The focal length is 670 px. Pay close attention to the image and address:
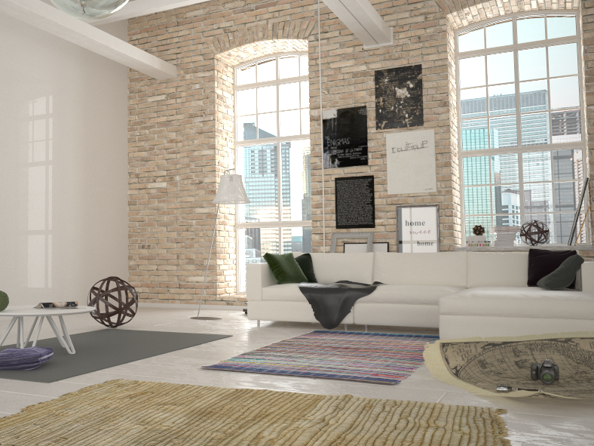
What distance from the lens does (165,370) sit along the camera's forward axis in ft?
14.2

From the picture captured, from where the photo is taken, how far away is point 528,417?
3.29 meters

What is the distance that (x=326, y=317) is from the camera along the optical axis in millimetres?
6903

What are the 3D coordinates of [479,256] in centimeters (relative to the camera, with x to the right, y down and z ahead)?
(181, 34, 726)

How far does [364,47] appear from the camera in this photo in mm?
9086

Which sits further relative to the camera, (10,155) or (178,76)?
(178,76)

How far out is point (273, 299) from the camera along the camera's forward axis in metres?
7.14

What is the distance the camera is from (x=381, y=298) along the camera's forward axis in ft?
22.1

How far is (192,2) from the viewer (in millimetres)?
8726

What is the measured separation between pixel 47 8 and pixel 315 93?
3739mm

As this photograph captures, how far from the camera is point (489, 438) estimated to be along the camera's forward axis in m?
2.88

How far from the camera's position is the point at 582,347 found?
4667 mm

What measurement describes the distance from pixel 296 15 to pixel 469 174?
124 inches

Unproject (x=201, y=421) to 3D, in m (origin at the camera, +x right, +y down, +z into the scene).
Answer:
(-0.42, 0.88, 2.98)

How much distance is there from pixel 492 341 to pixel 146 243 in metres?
6.64

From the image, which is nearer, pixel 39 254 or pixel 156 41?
pixel 39 254

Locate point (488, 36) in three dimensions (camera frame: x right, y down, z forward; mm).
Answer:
(2436, -2423, 9282)

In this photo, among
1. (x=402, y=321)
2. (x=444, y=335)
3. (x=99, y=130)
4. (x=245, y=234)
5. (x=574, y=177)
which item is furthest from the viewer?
(x=245, y=234)

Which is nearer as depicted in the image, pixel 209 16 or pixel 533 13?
pixel 533 13

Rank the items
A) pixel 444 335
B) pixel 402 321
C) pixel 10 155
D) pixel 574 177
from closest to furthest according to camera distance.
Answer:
pixel 444 335, pixel 402 321, pixel 10 155, pixel 574 177

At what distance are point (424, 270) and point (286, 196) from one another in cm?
326

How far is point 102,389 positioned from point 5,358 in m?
0.96

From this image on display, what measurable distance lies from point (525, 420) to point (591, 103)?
589cm
